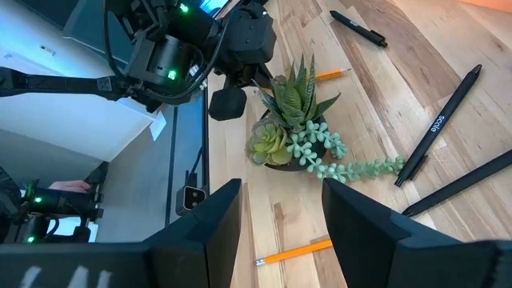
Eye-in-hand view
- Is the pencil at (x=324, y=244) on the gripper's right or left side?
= right
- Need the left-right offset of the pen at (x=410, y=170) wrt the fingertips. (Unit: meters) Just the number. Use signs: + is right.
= +0.140
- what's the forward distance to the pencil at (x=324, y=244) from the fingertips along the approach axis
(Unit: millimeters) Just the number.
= 142
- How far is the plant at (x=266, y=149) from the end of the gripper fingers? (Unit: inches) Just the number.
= 8.0
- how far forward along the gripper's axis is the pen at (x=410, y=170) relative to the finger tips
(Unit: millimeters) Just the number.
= 140
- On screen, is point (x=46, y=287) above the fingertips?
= no
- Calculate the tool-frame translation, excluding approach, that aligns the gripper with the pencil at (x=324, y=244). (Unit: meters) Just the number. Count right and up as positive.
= [+0.062, -0.156]
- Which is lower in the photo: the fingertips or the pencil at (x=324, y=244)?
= the pencil at (x=324, y=244)
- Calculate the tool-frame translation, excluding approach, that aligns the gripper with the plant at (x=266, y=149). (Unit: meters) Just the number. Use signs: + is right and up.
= [-0.005, -0.059]
